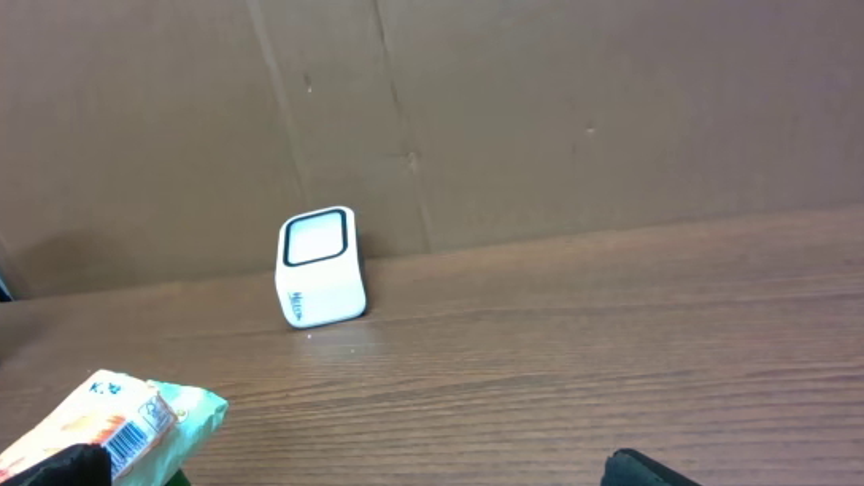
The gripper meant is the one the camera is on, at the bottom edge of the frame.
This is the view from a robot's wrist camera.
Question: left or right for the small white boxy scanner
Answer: left

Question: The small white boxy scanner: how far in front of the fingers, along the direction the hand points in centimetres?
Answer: approx. 41.4cm

